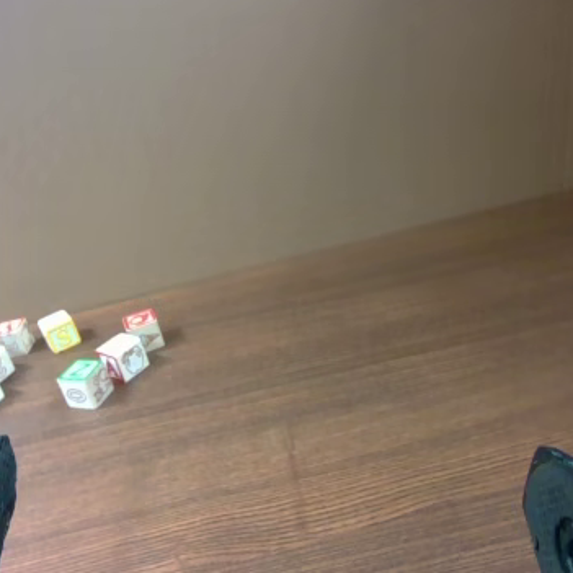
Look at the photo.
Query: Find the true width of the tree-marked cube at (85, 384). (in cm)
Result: 3.7 cm
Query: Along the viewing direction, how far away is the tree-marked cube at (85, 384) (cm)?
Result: 42.9 cm
